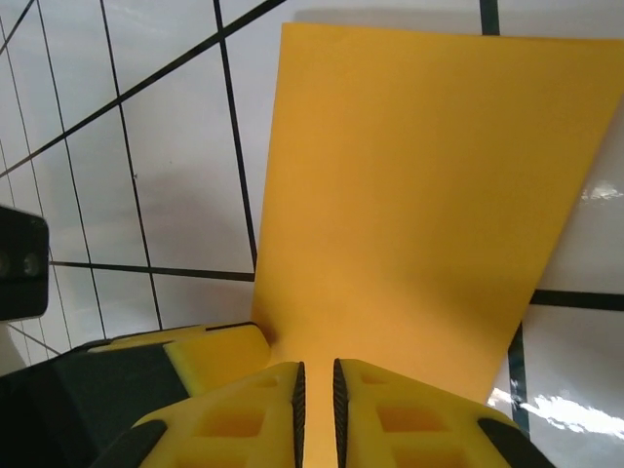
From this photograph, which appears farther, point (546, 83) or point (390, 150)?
point (390, 150)

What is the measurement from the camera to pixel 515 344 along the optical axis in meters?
0.100

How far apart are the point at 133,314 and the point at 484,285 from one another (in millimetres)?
234

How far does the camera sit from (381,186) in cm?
11.8

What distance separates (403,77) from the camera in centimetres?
10.8

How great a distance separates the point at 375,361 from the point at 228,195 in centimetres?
9.2

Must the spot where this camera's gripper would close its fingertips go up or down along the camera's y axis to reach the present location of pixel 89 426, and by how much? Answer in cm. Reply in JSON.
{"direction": "down", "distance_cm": 2.4}

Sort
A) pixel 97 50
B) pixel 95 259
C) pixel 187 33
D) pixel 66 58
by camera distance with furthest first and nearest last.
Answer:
pixel 95 259 > pixel 66 58 > pixel 97 50 > pixel 187 33

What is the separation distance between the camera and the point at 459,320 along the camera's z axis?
108 millimetres

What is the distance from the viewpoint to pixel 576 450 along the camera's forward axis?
0.312ft

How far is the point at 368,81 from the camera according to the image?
11.5cm

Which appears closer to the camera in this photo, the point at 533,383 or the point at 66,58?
the point at 533,383

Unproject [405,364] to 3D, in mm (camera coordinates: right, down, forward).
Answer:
(30, 40, 122)

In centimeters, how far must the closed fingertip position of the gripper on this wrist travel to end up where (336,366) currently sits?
0.8

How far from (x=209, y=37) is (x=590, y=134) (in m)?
0.142

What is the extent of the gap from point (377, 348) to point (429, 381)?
0.063ft

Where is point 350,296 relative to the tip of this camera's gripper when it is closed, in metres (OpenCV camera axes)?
(0.011, -0.014, 0.040)

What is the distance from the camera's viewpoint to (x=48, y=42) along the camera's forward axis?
276 mm

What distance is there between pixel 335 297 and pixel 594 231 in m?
0.079

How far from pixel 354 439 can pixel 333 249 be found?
79 millimetres

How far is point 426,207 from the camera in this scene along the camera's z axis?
0.109 m

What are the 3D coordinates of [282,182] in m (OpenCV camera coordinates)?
(-0.011, -0.021, 0.146)

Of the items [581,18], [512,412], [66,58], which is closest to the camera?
[581,18]

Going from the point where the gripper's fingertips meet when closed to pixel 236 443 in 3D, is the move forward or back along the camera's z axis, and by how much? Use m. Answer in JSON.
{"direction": "back", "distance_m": 0.035}

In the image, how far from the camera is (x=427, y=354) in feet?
0.383

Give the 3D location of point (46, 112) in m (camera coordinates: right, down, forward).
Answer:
(-0.212, -0.100, 0.305)

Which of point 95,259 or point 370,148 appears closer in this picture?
point 370,148
